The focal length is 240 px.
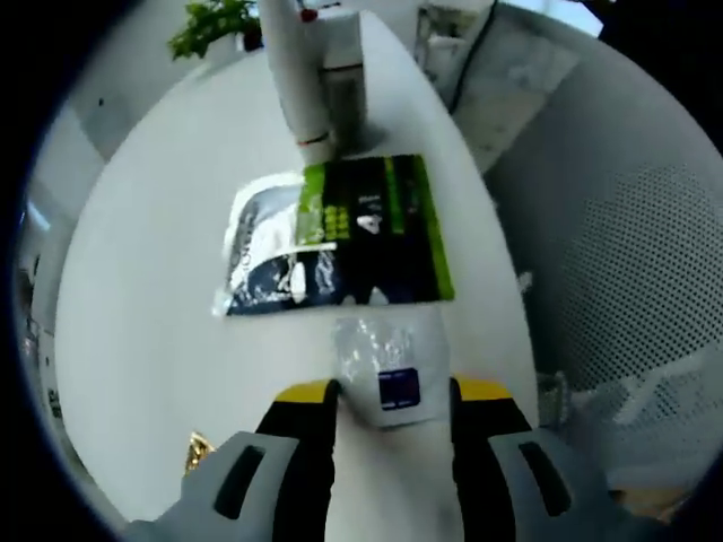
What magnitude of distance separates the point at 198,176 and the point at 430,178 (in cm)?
24.7

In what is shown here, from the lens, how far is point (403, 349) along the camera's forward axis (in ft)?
0.42

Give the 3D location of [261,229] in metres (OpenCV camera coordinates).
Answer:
(-0.088, -0.035, 0.155)

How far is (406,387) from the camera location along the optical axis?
0.12m

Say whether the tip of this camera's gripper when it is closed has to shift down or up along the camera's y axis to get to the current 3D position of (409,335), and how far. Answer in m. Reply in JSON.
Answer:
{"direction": "up", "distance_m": 0.018}

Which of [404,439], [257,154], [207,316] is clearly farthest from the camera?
[257,154]

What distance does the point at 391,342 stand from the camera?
0.426 ft

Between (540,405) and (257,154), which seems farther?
(257,154)

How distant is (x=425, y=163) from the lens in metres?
0.17

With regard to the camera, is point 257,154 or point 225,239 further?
point 257,154

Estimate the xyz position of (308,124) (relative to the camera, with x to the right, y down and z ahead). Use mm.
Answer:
(-50, -102, 130)

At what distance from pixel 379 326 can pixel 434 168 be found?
12.8 cm

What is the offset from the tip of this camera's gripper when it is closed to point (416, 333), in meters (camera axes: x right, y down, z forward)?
(0.021, -0.020, 0.007)

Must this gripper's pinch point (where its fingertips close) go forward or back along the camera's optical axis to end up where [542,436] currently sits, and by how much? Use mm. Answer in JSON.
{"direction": "back", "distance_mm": 76}

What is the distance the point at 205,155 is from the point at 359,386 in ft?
1.00

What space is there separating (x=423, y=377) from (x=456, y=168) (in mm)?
156

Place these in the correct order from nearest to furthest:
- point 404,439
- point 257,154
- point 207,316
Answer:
point 404,439, point 207,316, point 257,154

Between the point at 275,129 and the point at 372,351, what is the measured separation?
0.24 m

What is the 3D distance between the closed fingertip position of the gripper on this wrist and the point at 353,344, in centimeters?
2.0

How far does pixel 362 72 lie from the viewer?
0.11 metres

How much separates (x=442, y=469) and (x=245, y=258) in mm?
185

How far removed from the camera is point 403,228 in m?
0.15

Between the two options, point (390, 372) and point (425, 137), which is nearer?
point (390, 372)

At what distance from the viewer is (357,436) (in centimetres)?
11.2

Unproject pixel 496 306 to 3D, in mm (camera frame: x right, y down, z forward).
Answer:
(69, 17, 135)

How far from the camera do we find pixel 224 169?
0.616 feet

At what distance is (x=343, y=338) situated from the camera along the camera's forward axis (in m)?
0.13
